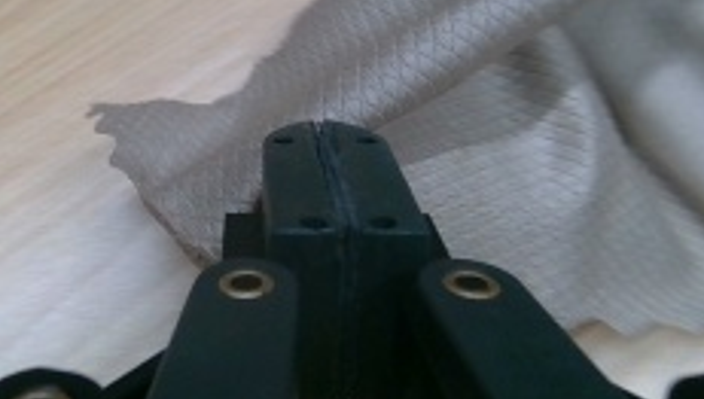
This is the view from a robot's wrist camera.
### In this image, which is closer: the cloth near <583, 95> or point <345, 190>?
Point <345, 190>.

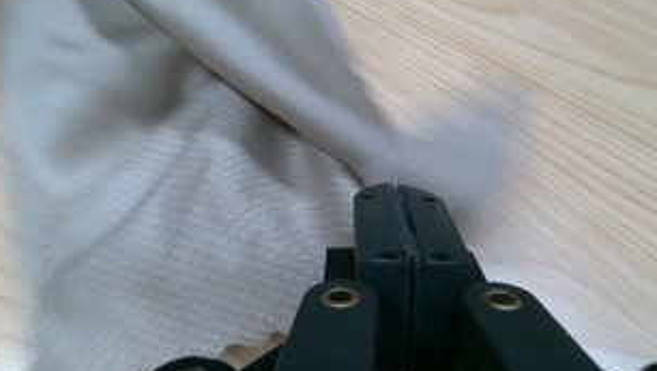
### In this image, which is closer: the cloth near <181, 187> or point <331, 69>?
The cloth near <181, 187>.

